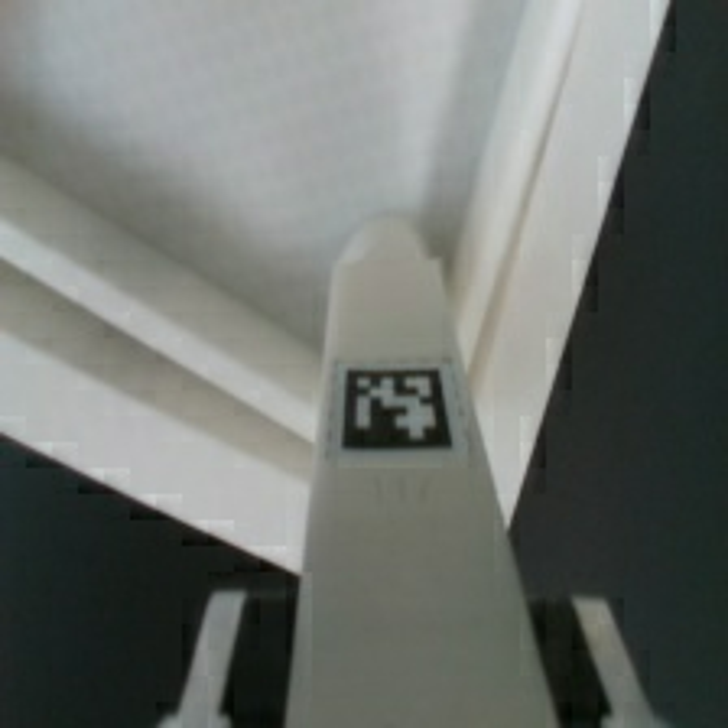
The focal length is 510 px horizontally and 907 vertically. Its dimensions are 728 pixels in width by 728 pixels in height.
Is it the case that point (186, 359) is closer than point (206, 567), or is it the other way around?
point (186, 359)

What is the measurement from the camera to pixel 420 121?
169 mm

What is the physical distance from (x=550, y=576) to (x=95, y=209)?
0.622ft

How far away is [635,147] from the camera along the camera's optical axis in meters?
0.173

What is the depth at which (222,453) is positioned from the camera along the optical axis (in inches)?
6.57

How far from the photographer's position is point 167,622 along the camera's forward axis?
0.217m

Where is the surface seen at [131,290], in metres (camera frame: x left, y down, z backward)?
(0.076, -0.012, -0.166)

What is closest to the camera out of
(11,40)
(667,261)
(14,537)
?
(11,40)

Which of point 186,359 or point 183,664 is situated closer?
point 186,359

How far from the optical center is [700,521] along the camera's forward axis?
0.684ft

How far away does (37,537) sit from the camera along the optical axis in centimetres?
20.7

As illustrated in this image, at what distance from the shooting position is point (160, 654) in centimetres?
22.1

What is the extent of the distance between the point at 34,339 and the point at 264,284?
72mm

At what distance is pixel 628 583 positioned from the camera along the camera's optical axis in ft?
0.705

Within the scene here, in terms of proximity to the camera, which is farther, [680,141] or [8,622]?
[8,622]

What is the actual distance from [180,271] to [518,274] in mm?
113

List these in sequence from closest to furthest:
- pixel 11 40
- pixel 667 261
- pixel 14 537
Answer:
pixel 11 40 < pixel 667 261 < pixel 14 537

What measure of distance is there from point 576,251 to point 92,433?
15.3 cm

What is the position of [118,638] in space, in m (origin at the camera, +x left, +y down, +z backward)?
(0.106, 0.067, -0.219)

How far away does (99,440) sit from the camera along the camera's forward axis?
16.5 centimetres

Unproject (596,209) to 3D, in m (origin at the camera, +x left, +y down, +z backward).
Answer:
(-0.066, -0.024, -0.149)

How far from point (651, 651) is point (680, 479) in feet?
0.160

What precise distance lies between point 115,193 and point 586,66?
14.9cm
